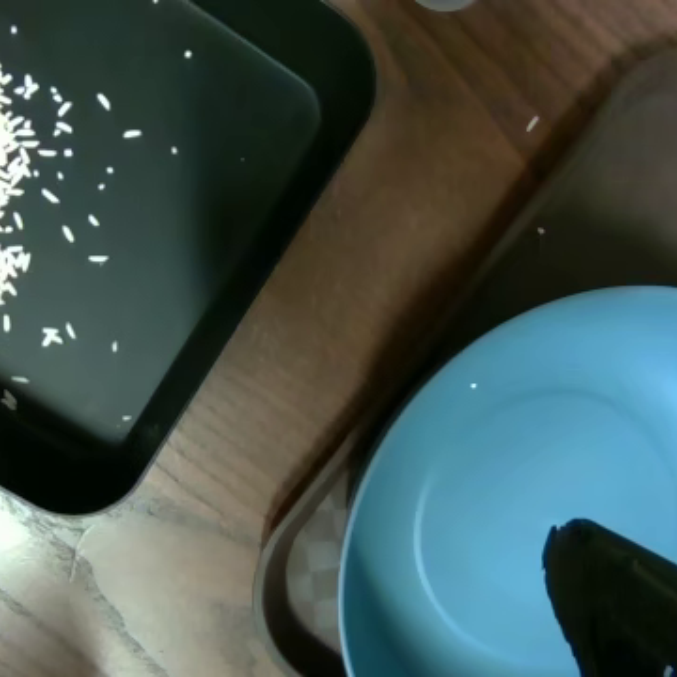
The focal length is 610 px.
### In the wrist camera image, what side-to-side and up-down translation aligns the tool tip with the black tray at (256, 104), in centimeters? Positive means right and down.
[0.1, -5.1]

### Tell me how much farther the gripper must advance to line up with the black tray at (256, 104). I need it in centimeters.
17.3

